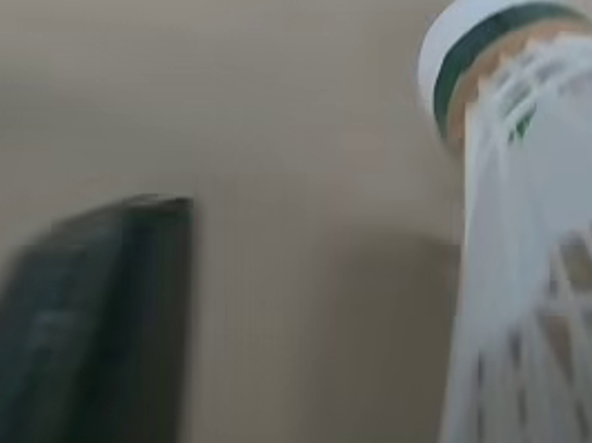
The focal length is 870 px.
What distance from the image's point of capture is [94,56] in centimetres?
15.1

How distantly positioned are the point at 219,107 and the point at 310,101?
0.01 m

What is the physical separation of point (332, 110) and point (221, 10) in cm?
3.3

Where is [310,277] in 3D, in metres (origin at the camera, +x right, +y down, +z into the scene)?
(0.002, 0.007, 0.115)

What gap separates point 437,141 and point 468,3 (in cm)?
2.1

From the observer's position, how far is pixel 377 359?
4.16 inches

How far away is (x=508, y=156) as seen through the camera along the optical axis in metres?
0.11

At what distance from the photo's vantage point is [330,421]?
10.1cm

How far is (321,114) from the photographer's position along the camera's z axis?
133 mm

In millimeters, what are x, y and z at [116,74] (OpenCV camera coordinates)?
(-30, -25, 147)

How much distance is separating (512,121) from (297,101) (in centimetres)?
3.7

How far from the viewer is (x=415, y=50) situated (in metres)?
0.14

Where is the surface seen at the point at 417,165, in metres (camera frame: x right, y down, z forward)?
(0.017, -0.008, 0.125)

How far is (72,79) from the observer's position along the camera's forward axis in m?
0.15

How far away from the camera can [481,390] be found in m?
0.10

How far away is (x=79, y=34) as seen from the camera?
0.509ft
